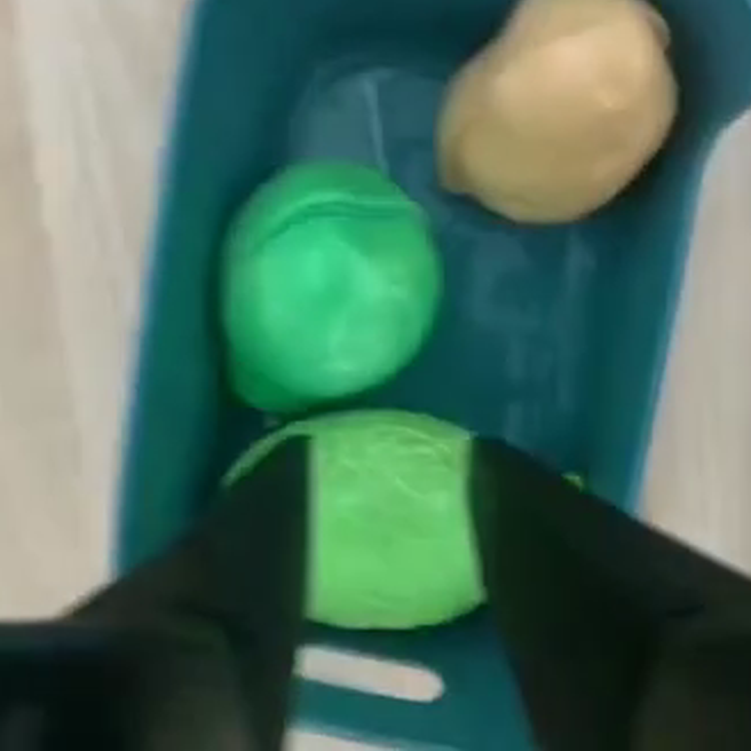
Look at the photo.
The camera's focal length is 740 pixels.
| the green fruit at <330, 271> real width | 1.7 inches. |
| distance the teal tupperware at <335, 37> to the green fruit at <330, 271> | 2.4 inches. |
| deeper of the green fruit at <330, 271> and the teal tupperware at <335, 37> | The teal tupperware. |
